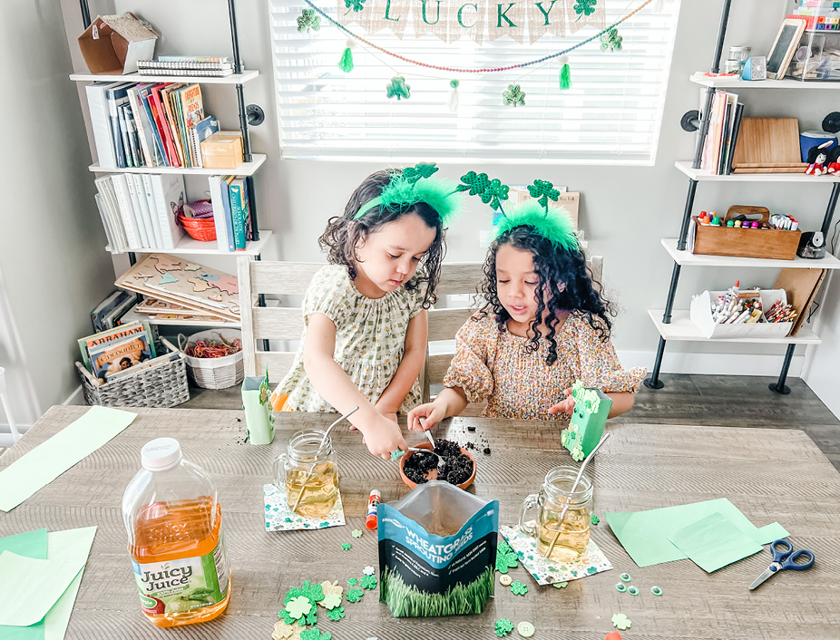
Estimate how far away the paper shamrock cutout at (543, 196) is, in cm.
125.3
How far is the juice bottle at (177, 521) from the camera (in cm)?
85.8
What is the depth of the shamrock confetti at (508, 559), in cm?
98.9
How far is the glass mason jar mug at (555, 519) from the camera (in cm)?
98.4
